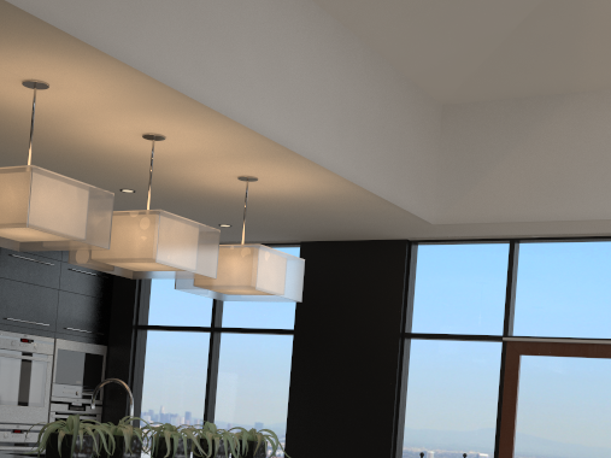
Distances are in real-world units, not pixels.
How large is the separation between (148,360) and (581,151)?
3974mm

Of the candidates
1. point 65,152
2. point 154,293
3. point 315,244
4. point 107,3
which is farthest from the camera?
point 154,293

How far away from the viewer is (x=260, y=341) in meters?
8.57

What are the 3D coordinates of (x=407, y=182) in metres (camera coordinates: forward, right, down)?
(7.03, 0.65, -0.29)

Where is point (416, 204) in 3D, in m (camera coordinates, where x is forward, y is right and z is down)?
(7.15, 0.72, -0.15)

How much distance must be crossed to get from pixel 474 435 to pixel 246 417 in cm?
188

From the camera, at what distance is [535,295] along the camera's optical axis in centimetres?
764

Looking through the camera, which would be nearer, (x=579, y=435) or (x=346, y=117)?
(x=346, y=117)

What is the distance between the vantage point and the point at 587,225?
7148 mm

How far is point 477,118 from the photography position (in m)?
7.43

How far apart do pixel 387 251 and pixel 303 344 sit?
963mm

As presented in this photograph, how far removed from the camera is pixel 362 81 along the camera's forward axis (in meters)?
6.41

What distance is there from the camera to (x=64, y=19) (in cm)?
406

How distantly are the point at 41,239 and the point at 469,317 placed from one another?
3.93m

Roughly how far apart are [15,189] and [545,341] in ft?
14.3

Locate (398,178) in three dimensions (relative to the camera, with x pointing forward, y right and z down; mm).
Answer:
(6888, 573, -303)

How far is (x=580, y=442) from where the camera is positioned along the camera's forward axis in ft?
23.7

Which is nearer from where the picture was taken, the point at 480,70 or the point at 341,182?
the point at 341,182

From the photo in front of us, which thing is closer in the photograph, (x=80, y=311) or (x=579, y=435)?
(x=579, y=435)

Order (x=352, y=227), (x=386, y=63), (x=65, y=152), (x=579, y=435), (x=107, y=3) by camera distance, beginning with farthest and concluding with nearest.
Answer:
(x=352, y=227) > (x=579, y=435) > (x=386, y=63) > (x=65, y=152) > (x=107, y=3)

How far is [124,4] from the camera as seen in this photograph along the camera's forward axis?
4401mm

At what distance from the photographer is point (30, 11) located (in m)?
3.90

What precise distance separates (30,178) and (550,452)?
4433 millimetres
